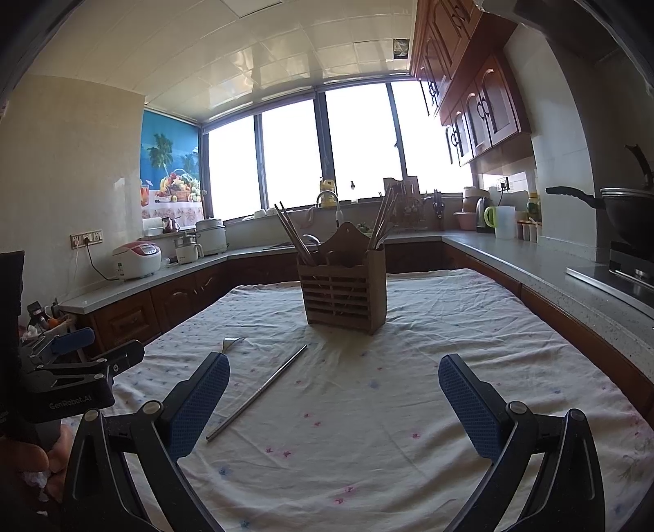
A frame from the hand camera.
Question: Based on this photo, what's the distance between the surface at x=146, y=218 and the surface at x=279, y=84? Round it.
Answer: approx. 1.7 metres

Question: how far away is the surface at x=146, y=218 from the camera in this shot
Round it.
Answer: approx. 1.6 metres

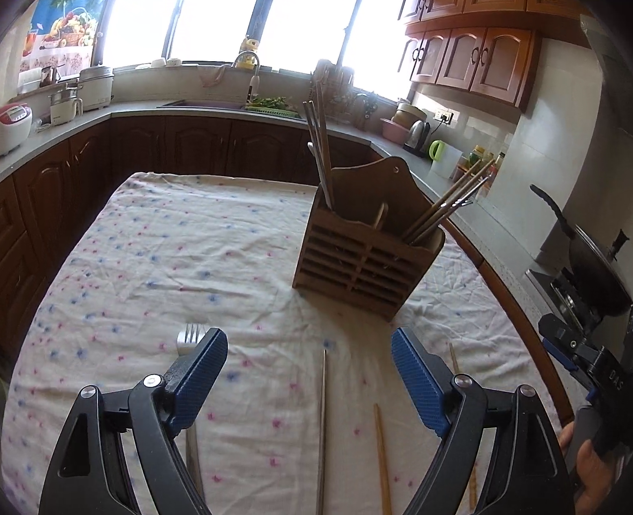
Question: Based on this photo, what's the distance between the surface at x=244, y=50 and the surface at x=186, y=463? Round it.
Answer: approx. 1.9 metres

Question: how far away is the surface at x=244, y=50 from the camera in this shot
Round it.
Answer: approx. 1.2 metres

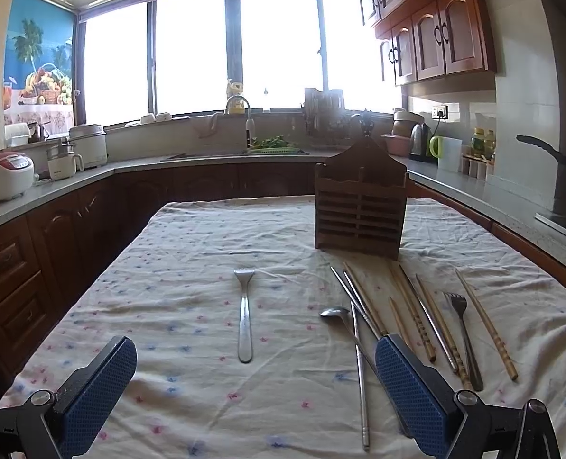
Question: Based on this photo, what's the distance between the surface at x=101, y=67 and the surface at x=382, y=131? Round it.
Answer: approx. 2.2 metres

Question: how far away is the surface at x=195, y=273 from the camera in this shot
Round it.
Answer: approx. 0.4 metres

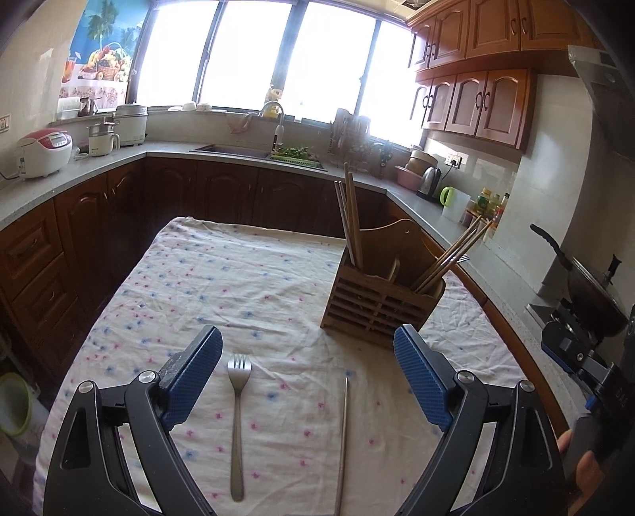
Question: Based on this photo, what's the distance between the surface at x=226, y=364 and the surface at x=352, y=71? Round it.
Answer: approx. 2.1 metres

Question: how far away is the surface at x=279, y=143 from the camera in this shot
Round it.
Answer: approx. 1.5 metres

